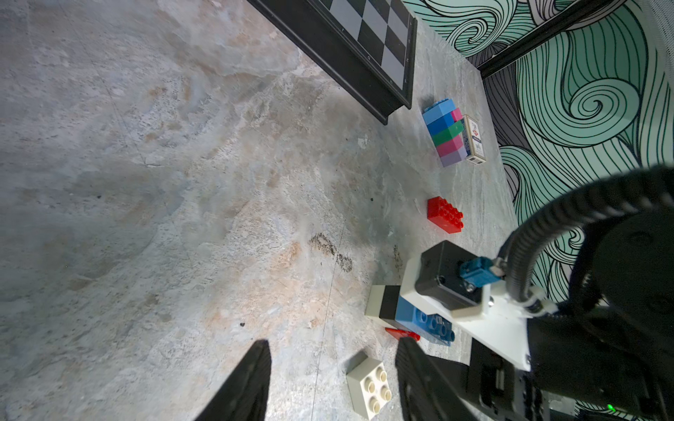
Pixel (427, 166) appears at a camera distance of 390 millimetres.
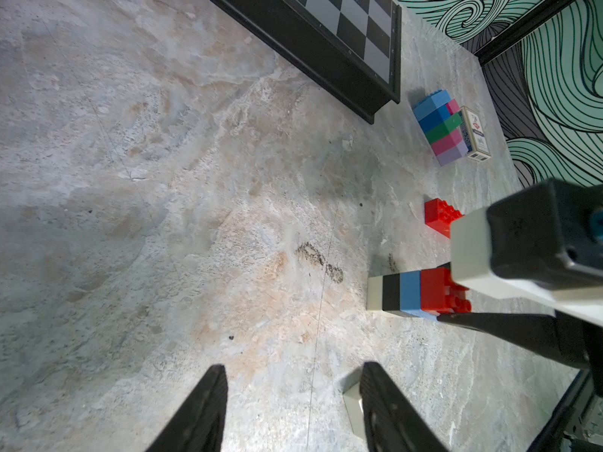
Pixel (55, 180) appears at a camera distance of 144 millimetres.
